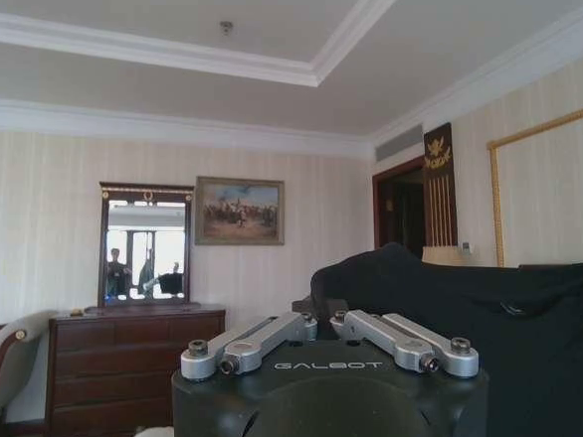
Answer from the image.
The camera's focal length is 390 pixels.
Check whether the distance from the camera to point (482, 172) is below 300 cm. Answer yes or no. yes
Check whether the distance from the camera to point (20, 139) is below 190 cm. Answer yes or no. no
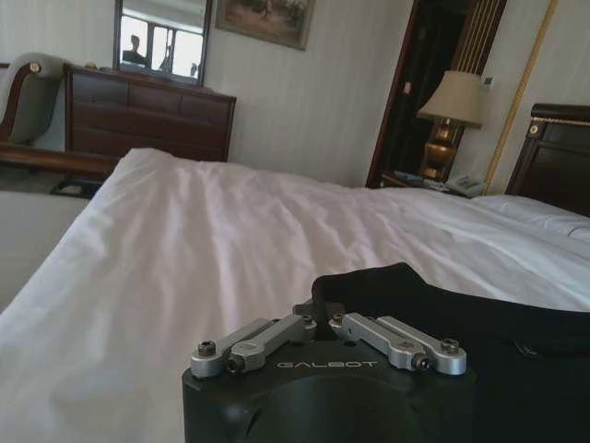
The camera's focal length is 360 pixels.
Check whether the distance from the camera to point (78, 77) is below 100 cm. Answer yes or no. no
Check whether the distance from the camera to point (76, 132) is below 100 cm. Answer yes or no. no
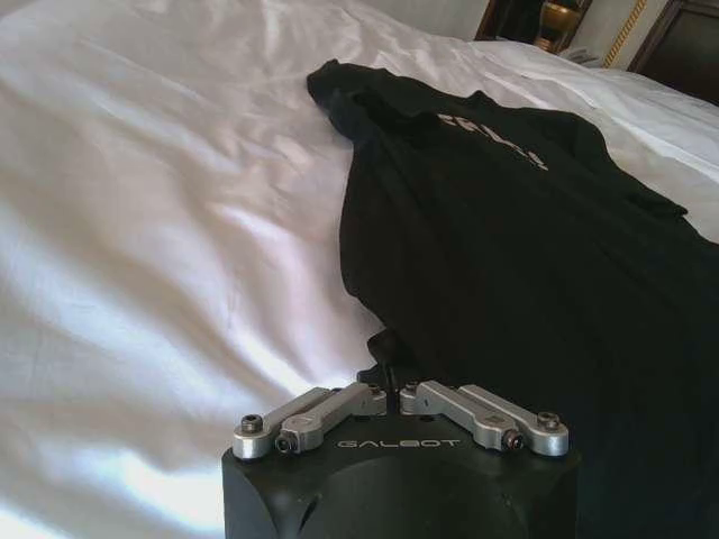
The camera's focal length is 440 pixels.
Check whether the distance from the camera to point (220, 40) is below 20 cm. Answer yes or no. no
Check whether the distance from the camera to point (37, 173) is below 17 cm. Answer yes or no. no
